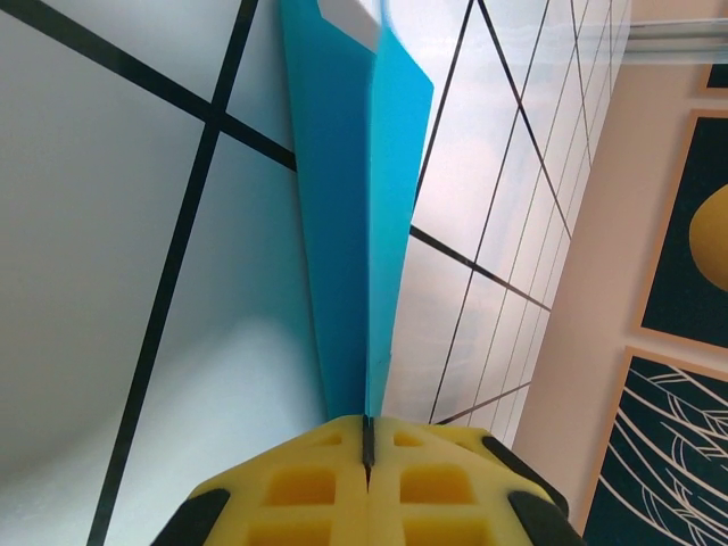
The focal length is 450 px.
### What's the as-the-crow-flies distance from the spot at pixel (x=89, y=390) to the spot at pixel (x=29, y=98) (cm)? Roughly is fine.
approx 5 centimetres

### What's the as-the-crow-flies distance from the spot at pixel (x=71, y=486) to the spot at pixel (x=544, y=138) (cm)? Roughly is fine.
approx 35 centimetres

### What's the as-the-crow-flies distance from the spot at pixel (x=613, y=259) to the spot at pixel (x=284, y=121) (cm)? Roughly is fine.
approx 65 centimetres

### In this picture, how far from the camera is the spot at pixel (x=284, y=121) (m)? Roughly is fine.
0.11 metres or so.

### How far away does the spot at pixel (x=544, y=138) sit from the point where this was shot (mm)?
Around 337 millimetres.

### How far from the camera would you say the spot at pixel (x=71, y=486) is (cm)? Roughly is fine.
Approximately 8 centimetres.

